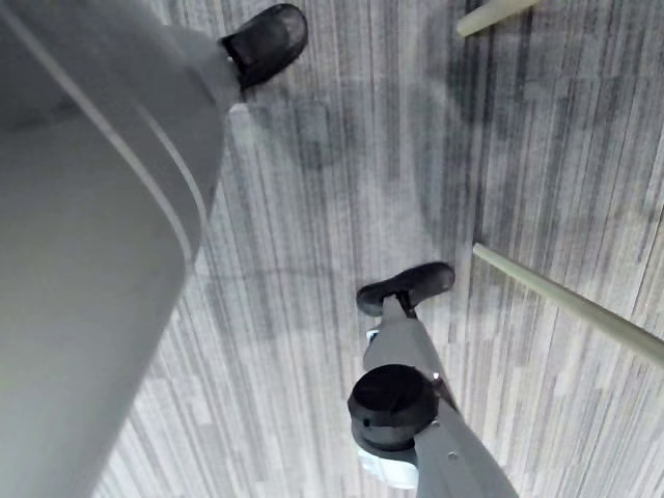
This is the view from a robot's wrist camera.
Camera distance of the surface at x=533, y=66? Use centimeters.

55.3

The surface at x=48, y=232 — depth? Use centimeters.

6.7

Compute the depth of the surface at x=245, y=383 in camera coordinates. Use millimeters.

756

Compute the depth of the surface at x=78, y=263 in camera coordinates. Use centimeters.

6.4

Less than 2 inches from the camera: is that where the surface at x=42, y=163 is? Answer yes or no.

no

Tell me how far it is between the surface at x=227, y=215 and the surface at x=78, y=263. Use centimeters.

57.5

